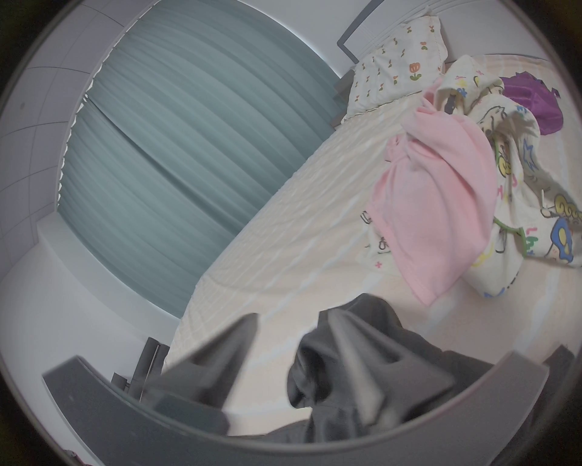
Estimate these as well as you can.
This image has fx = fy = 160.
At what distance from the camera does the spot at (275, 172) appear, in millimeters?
approximately 1245 mm

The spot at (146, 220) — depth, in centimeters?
approximately 121.9 cm

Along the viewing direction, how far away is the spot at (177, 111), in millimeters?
approximately 889 mm

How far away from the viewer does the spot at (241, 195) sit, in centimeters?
approximately 128.2 cm

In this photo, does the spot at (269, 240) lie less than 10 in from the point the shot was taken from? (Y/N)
N

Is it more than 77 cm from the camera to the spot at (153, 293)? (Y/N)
Y

